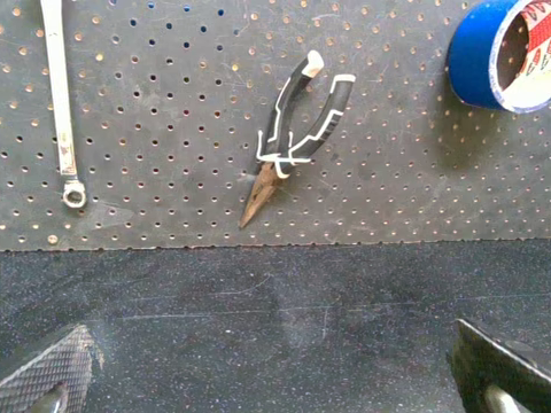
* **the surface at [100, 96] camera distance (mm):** 285
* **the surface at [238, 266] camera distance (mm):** 344
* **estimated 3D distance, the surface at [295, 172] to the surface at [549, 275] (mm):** 290
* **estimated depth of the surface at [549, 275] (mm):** 396
